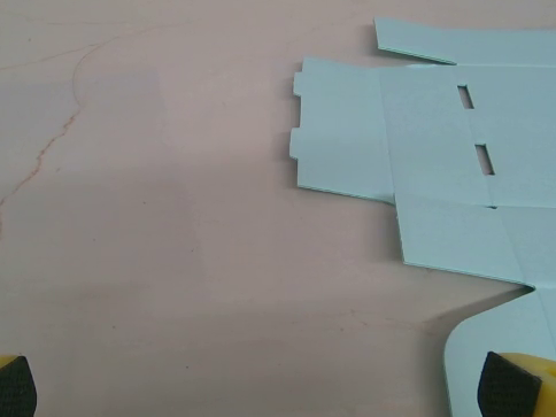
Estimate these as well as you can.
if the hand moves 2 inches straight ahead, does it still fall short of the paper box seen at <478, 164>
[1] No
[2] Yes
[2] Yes
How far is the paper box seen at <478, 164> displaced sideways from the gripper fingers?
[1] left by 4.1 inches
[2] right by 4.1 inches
[2] right by 4.1 inches
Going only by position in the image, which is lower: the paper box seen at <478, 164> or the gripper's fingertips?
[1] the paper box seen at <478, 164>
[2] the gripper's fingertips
[2] the gripper's fingertips
